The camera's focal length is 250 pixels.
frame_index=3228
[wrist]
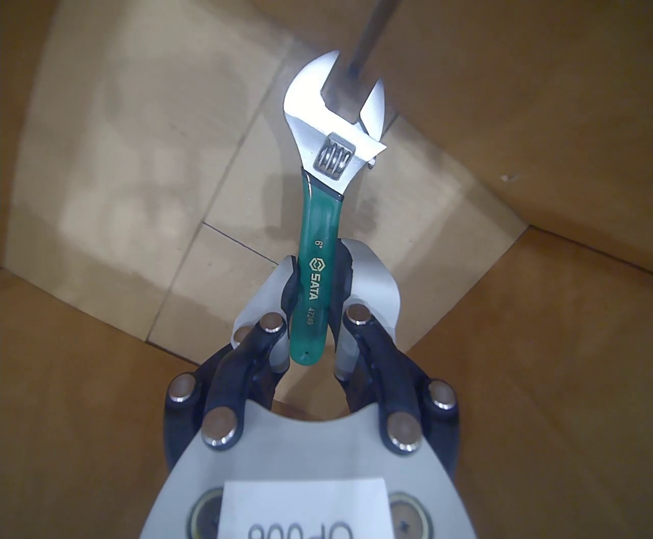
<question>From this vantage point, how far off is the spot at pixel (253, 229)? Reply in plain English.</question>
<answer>Depth: 0.149 meters.</answer>
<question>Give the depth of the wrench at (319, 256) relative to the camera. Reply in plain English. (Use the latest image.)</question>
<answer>I'd estimate 0.118 meters.</answer>
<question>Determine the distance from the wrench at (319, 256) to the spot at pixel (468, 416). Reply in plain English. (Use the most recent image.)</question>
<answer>My estimate is 0.108 meters.</answer>
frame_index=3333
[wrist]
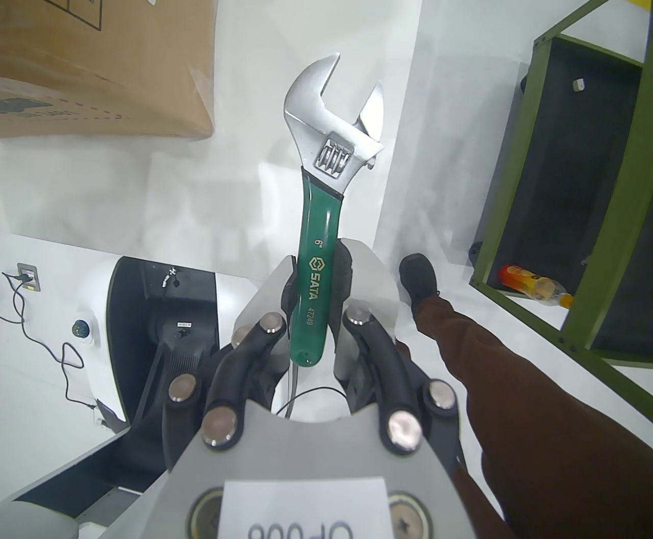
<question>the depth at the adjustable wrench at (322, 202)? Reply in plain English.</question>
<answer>Depth: 0.112 meters.</answer>
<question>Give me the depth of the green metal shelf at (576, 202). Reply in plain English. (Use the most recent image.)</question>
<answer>0.609 meters or so.</answer>
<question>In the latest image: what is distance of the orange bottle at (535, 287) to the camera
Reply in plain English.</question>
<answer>I'd say 0.579 meters.</answer>
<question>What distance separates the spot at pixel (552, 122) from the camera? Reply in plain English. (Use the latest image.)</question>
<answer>It's roughly 0.547 meters from the lens.</answer>
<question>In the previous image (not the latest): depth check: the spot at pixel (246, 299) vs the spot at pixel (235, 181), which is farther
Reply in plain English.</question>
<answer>The spot at pixel (246, 299) lies farther out.</answer>
